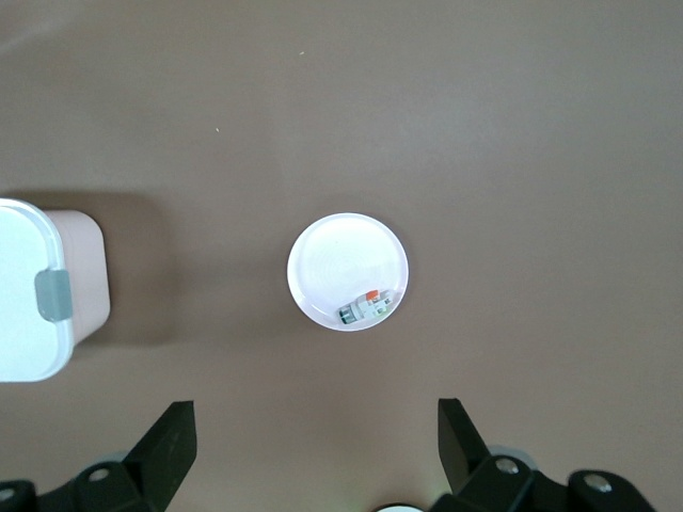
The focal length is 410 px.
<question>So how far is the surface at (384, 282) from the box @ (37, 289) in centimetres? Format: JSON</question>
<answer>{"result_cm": 46.3}</answer>
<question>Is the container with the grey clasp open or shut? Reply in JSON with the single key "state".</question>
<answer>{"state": "shut"}</answer>
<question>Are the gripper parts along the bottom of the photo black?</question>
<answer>Yes, the gripper parts along the bottom are black.</answer>
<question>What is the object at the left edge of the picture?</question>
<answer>A white lidded container</answer>
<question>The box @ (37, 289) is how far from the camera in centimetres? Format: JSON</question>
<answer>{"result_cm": 50.5}</answer>
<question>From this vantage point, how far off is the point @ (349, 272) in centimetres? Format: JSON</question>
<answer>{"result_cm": 64.5}</answer>
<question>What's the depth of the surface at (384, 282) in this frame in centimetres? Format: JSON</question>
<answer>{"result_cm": 64.5}</answer>
